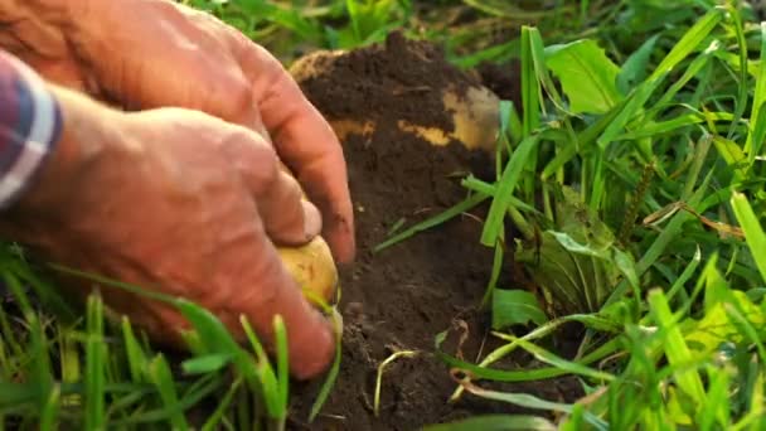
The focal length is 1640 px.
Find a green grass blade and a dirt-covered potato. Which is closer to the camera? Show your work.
Green grass blade: pixel (507, 190), depth ≈ 70.8 cm
Dirt-covered potato: pixel (413, 90), depth ≈ 80.7 cm
Comparison: 70.8 < 80.7
Closer to the camera: green grass blade
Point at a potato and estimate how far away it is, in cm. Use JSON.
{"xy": [464, 109], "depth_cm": 80.6}
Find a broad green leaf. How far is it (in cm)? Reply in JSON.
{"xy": [576, 258], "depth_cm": 69.2}
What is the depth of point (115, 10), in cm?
66.6
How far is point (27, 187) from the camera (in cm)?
54.0
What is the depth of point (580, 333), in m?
0.69
